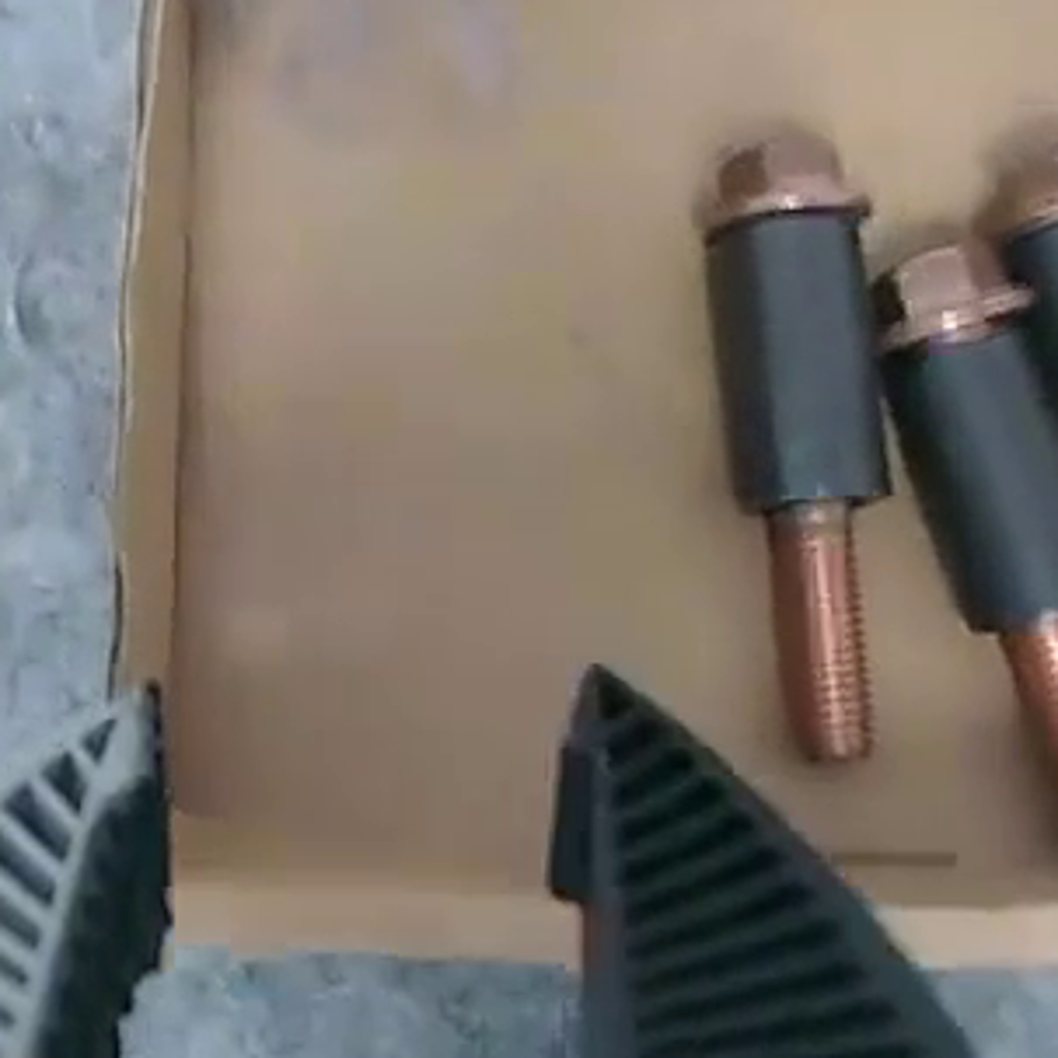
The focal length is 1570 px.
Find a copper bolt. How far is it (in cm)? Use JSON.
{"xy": [811, 535], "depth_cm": 21.5}
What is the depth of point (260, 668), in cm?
22.3
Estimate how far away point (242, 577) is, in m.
0.224
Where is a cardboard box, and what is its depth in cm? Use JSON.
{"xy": [424, 462], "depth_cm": 22.7}
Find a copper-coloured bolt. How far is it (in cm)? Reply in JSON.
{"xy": [780, 211], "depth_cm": 21.5}
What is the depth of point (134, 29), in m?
0.229
